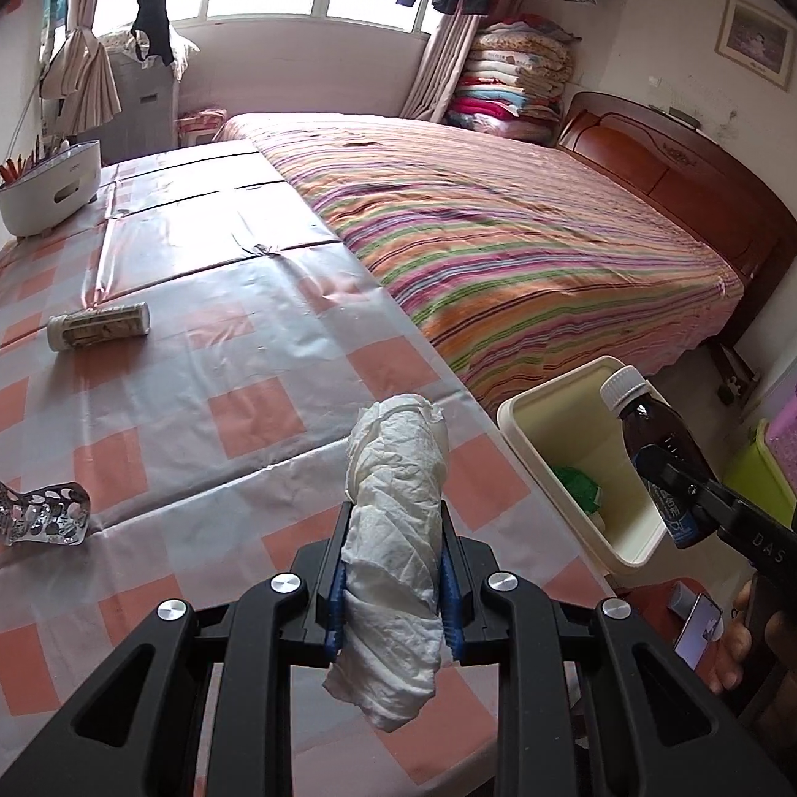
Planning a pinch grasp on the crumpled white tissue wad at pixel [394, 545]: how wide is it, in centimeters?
2.4 cm
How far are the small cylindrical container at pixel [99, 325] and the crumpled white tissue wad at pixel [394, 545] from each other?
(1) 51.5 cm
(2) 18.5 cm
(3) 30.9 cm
(3) 30.9 cm
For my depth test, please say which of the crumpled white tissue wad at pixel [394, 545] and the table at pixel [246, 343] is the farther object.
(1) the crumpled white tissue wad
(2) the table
(2) the table
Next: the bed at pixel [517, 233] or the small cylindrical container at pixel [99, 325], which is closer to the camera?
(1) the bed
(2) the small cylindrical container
(2) the small cylindrical container
